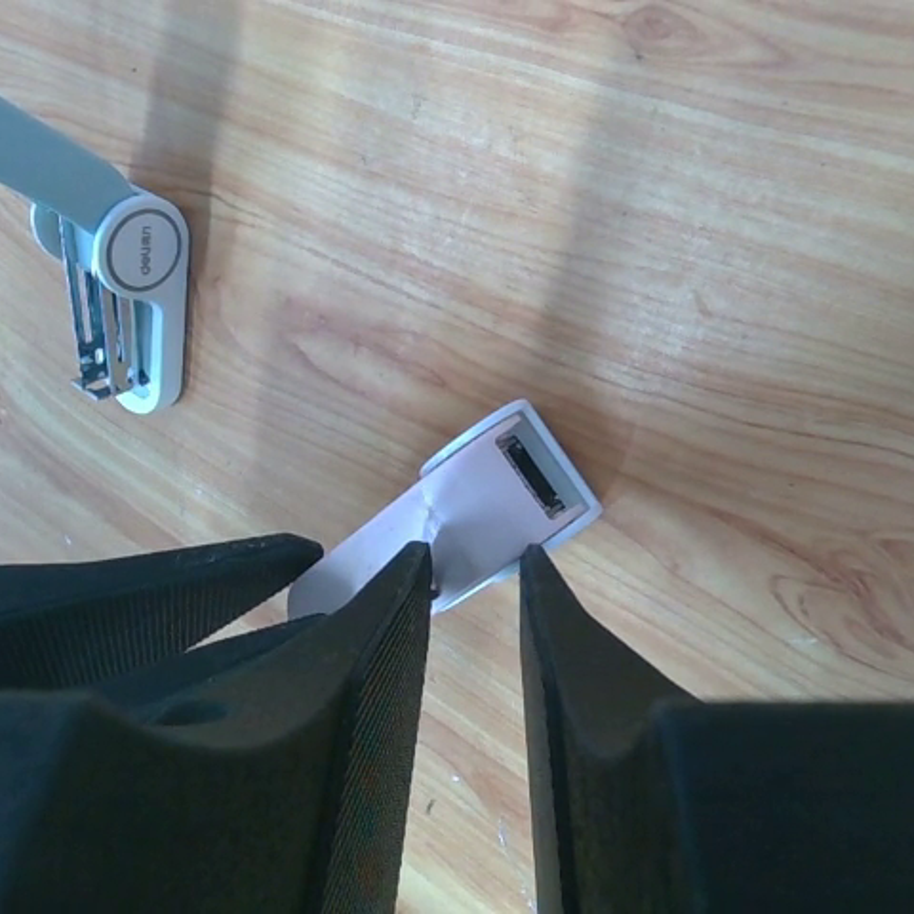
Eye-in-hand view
Please estimate the fingertips' distance from the small stapler at column 107, row 227.
=> Around 11.8 centimetres
